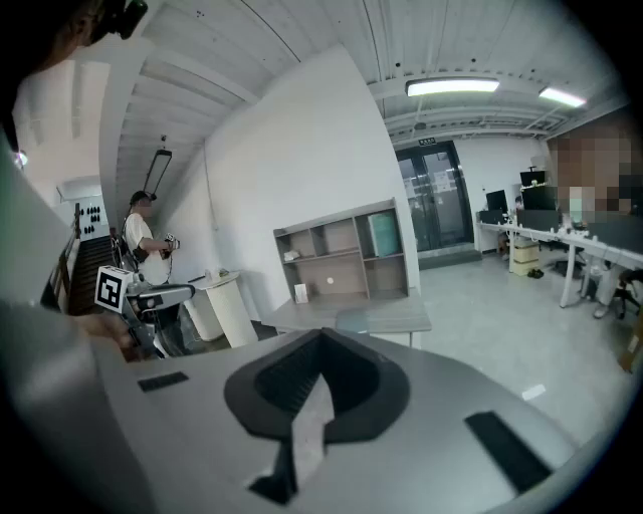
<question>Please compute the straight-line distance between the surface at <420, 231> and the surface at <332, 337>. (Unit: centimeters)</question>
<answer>Looks like 362.7cm.</answer>
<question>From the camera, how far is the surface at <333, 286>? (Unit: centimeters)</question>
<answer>Estimated at 119.8cm.</answer>
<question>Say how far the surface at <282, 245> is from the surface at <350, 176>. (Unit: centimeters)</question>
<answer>Roughly 73.0cm in a straight line.</answer>
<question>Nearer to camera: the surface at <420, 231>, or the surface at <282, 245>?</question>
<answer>Should be the surface at <282, 245>.</answer>
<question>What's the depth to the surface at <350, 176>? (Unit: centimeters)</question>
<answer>Looks like 94.8cm.</answer>
